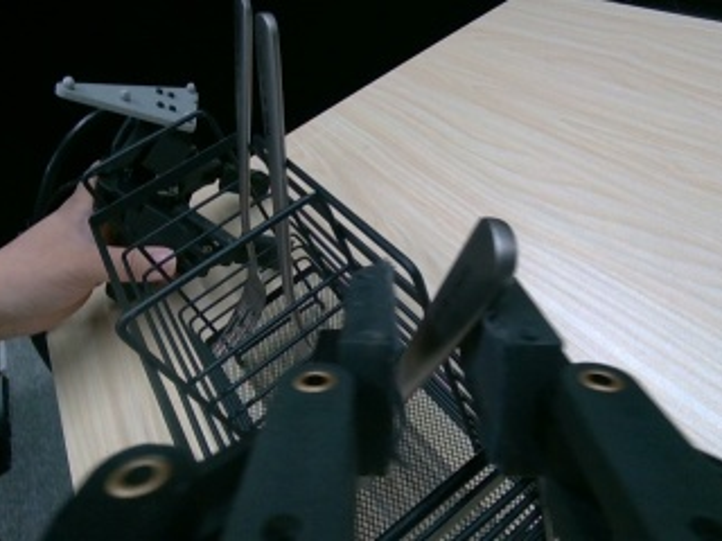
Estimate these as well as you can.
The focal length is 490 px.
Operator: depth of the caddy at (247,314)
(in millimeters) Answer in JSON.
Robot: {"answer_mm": 292}
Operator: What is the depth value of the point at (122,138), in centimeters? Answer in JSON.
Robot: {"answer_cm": 32.4}
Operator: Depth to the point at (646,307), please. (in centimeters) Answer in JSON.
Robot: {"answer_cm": 25.8}
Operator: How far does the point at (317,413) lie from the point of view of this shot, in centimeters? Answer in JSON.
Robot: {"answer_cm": 6.5}
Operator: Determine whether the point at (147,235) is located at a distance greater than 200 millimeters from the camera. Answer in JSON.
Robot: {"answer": true}
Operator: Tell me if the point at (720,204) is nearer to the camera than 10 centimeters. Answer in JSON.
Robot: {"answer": false}
